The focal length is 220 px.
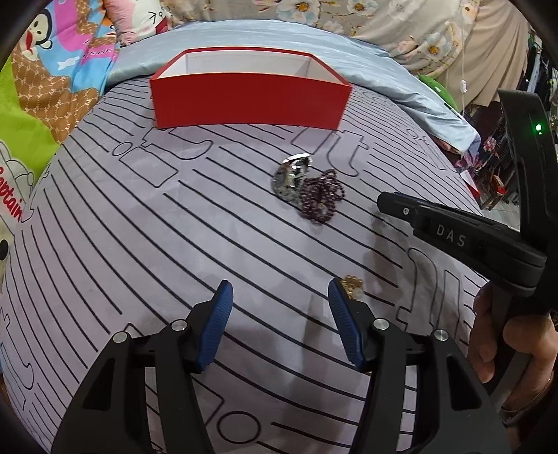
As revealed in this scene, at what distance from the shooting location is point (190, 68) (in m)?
0.278

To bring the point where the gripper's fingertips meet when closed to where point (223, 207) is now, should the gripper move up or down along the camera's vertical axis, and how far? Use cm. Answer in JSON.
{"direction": "up", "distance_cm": 5.0}

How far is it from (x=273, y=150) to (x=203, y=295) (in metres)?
0.153

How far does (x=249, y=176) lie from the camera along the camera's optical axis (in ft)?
0.609

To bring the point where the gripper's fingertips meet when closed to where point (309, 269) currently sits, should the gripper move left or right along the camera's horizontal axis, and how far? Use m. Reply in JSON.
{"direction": "right", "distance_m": 0.021}

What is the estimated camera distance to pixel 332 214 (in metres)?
0.172

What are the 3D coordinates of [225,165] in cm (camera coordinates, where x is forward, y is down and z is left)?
(18.8, -5.7, 5.0)

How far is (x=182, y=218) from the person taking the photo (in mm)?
153

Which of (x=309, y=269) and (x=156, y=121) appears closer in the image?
(x=309, y=269)

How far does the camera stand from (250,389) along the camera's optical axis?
9.7 cm

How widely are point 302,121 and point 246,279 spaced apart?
0.196 m

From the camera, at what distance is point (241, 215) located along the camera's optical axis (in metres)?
0.163

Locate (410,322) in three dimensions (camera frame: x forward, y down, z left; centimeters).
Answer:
(13.1, 7.4, -10.2)

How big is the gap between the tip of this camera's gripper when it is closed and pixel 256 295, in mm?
17

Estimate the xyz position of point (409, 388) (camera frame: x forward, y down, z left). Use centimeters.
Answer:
(10.2, 12.0, -9.7)

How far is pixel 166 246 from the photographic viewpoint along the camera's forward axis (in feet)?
0.454

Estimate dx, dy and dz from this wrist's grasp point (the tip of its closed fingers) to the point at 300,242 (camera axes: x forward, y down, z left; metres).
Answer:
(0.028, -0.023, -0.016)

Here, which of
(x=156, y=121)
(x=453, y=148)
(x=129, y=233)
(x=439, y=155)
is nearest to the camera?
(x=129, y=233)

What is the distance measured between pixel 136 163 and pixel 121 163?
2.1 cm

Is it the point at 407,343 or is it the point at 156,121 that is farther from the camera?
the point at 156,121

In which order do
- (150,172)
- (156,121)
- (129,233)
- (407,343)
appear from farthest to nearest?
(156,121) > (150,172) > (129,233) > (407,343)

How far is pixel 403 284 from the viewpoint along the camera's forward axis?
15.1cm

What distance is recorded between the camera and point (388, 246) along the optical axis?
169 mm

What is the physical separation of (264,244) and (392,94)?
0.537 m

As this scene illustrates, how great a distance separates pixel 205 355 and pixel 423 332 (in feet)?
0.521

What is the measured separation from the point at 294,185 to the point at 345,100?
141mm

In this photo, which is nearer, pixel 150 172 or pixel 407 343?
pixel 407 343
